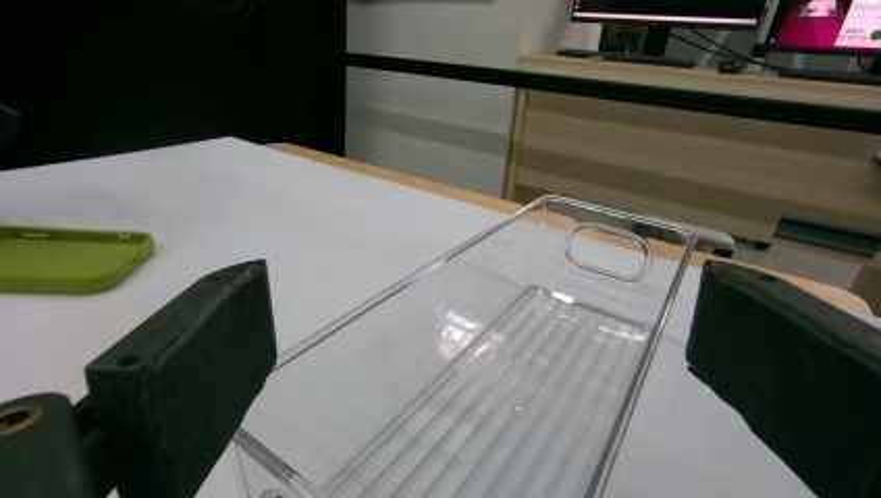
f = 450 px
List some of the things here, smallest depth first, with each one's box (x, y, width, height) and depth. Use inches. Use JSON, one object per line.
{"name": "clear plastic tray", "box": [235, 197, 461, 301], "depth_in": 10.1}
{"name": "green phone case", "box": [0, 226, 154, 69], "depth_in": 12.8}
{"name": "black keyboard", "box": [777, 68, 104, 17], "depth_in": 48.5}
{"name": "black keyboard", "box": [557, 48, 139, 20], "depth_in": 59.7}

